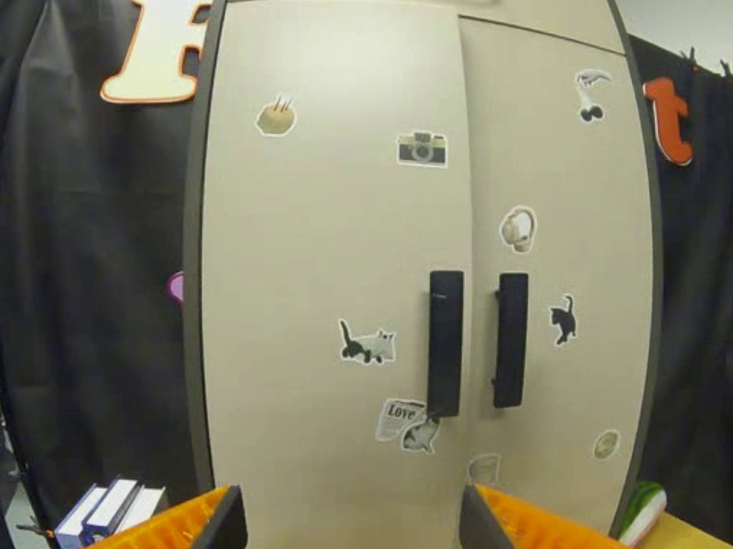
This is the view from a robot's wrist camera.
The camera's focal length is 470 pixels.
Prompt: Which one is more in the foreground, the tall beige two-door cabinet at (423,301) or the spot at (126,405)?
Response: the tall beige two-door cabinet at (423,301)

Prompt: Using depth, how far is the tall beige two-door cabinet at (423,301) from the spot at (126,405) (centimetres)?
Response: roughly 60.8cm

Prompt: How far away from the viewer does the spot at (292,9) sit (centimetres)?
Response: roughly 41.1cm

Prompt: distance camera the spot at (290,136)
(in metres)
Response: roughly 0.405m

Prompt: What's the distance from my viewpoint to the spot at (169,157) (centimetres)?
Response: roughly 70.2cm

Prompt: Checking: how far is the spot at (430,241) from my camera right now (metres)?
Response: roughly 0.413m

